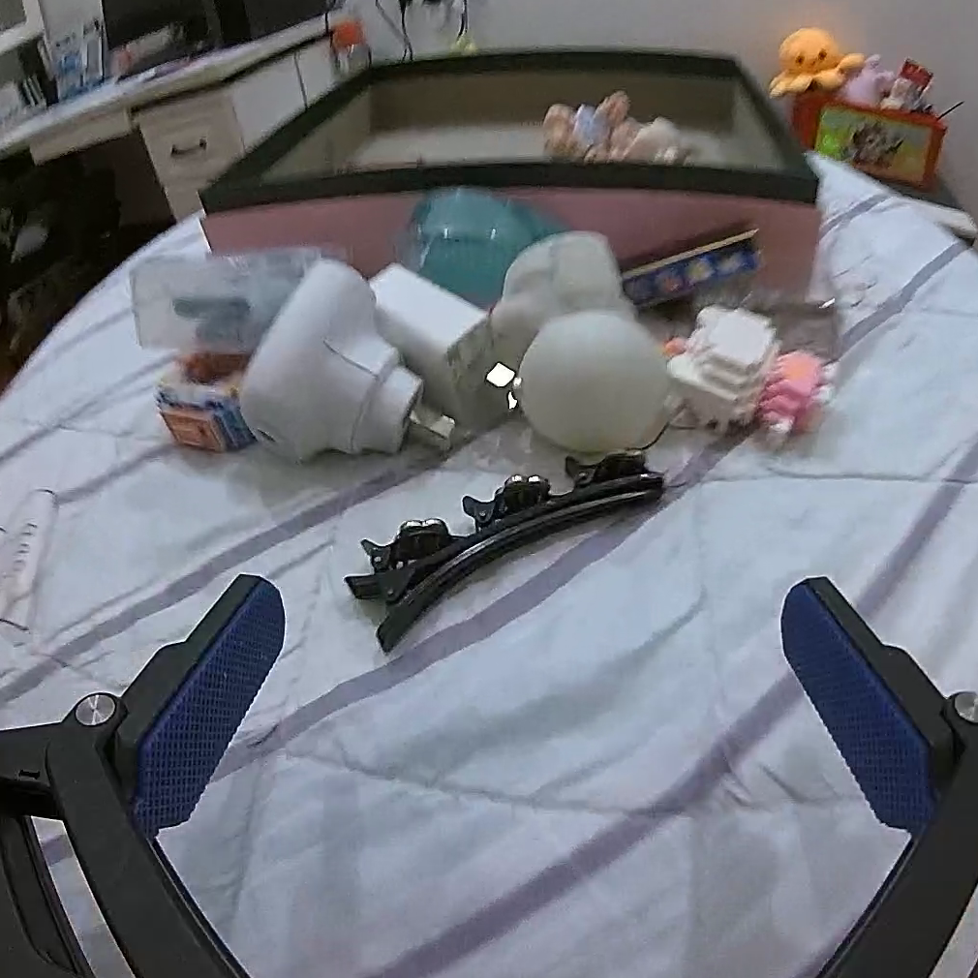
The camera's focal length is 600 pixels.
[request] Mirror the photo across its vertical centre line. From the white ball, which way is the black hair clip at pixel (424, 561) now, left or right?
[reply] Right
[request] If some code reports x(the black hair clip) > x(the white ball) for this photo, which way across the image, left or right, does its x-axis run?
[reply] Left
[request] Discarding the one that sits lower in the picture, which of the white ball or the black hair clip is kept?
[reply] The white ball
